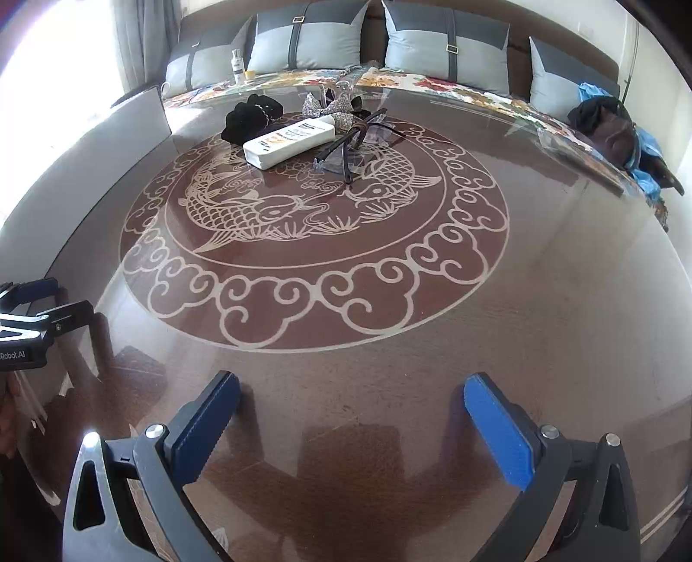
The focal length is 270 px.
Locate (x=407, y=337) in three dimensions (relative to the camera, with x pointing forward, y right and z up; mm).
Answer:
(124, 27, -20)

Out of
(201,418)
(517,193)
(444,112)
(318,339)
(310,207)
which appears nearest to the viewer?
(201,418)

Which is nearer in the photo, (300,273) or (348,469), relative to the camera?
(348,469)

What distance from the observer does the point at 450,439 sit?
0.098 m

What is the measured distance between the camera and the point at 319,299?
136 millimetres

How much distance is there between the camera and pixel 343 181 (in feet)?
0.635

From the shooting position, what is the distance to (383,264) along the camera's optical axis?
148 mm

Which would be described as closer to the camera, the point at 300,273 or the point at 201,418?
the point at 201,418

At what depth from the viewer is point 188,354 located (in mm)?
118

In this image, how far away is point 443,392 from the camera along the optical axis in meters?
0.110

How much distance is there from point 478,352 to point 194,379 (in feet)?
0.466

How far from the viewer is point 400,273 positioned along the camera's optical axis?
145mm

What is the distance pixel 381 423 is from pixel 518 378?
0.241 ft

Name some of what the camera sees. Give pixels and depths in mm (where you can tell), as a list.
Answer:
- tall white box wall [138, 113]
- silver glitter bow [328, 108]: 242 mm
- small bottle [237, 65]
- dark bag [606, 126]
- white flat bottle [289, 143]: 201 mm
- koi-pattern disc [312, 225]: 166 mm

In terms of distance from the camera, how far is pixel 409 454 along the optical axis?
0.095 m

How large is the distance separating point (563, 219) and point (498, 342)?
167 mm

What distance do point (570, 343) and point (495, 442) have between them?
9.5cm

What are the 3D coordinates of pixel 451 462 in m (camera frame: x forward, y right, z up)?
(0.092, 0.043, -0.071)
